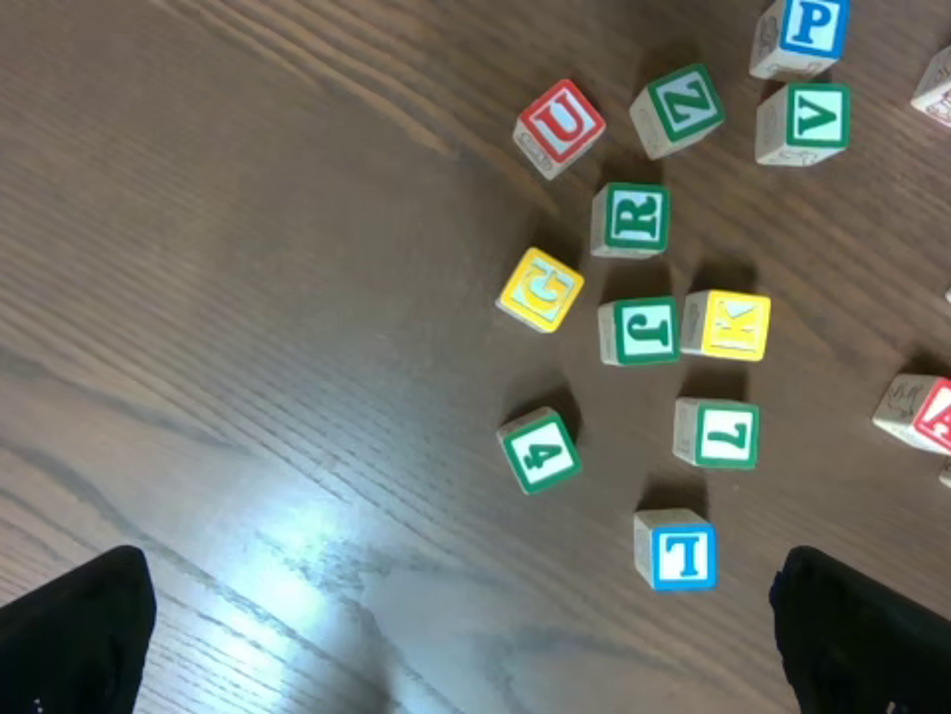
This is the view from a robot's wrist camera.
Input: To drag a selection box from the center of the yellow block at 543,286 to the center of the cube at 676,536 in top-origin pixel coordinates, would the y displacement be positive or negative?
Output: positive
Input: To put the cube at 676,536 dead centre, is aiming the camera a bit more to the left the correct fix?
Output: no
